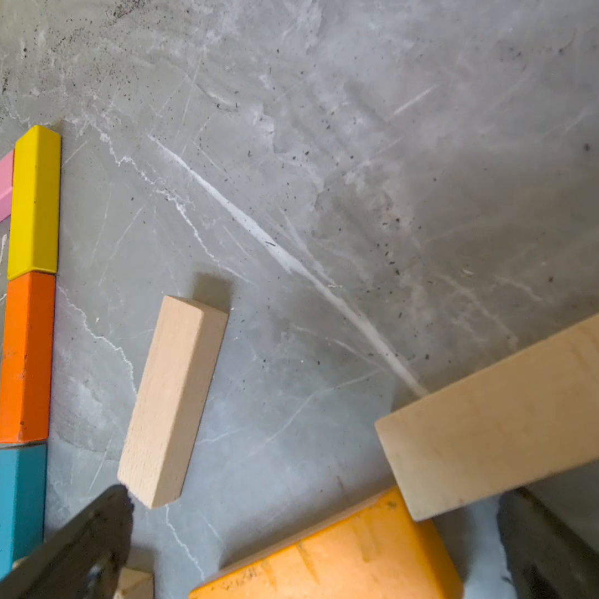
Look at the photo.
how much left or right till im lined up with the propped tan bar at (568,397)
5.8 centimeters right

